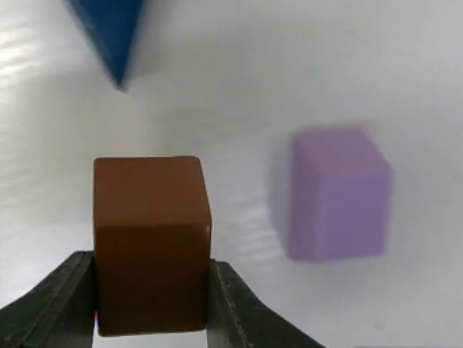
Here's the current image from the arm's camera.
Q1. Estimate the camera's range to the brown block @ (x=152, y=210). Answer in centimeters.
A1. 13.5 centimeters from the camera.

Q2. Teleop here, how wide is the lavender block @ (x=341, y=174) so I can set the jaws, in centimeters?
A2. Something like 3.6 centimeters.

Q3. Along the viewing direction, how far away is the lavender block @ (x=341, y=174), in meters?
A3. Its depth is about 0.187 meters.

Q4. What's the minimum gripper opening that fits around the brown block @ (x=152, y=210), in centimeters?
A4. Probably around 2.9 centimeters.

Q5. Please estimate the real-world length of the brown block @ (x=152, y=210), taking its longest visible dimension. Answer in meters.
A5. Maybe 0.048 meters.

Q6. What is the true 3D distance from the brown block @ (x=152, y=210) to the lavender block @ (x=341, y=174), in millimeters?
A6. Just about 84 millimeters.

